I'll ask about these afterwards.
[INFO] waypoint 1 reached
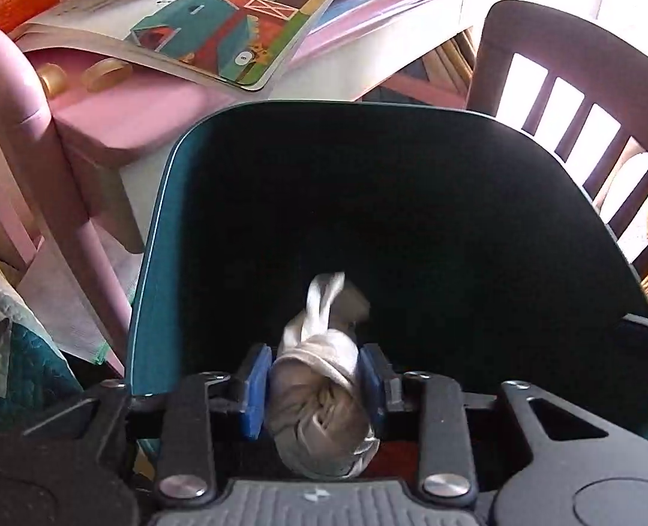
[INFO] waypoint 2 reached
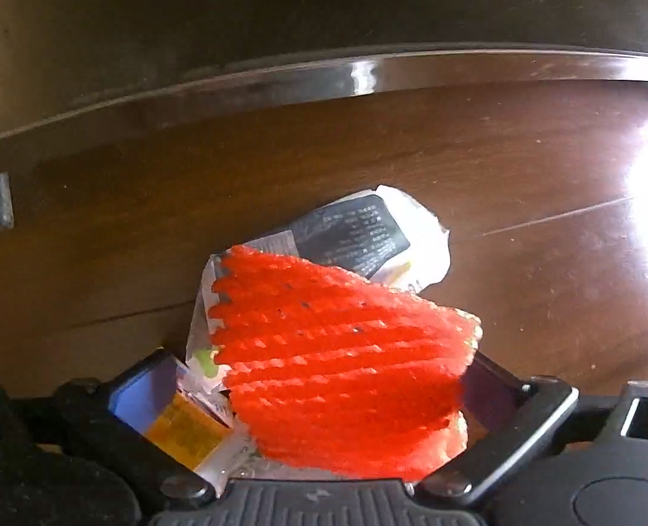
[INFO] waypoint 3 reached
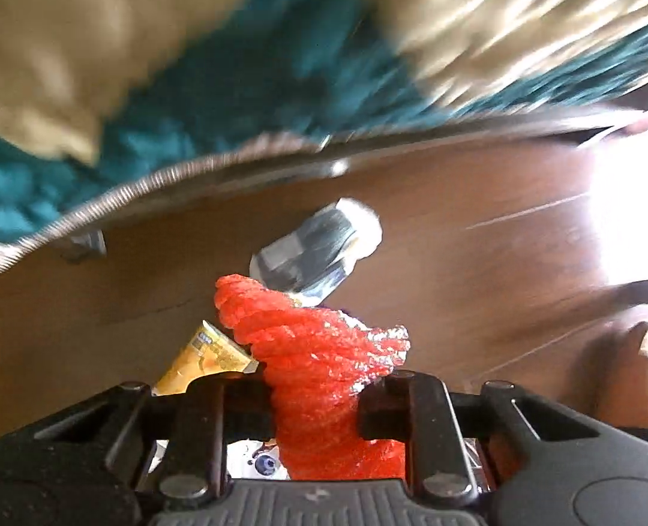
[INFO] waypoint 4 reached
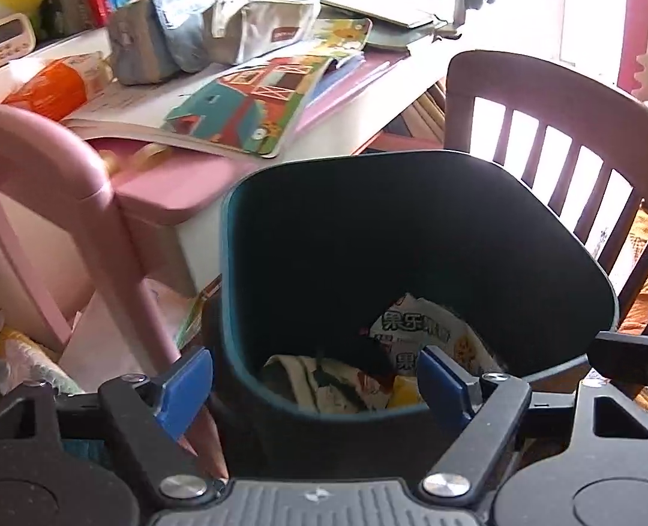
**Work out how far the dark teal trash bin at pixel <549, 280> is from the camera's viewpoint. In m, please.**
About 0.295m

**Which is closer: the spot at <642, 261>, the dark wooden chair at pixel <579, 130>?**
The spot at <642, 261>

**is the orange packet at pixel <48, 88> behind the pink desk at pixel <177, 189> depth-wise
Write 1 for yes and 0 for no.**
1

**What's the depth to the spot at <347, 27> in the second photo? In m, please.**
About 0.111m

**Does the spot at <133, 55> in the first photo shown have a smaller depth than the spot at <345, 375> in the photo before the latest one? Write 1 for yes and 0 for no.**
0

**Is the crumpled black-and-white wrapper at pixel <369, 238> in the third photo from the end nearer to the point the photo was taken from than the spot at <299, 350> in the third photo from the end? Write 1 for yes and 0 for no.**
0

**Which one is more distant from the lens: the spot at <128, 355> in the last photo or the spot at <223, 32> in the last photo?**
The spot at <128, 355> in the last photo

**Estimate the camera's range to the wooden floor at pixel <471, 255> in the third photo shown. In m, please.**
About 0.428m

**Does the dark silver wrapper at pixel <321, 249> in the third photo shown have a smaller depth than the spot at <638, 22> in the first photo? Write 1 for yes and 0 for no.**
1

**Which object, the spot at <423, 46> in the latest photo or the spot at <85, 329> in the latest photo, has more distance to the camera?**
The spot at <85, 329> in the latest photo

